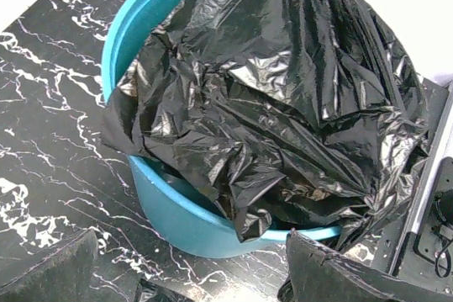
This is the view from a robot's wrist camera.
| jaw tip to the trash bag near (x=281, y=100) distance | 6.2 in |
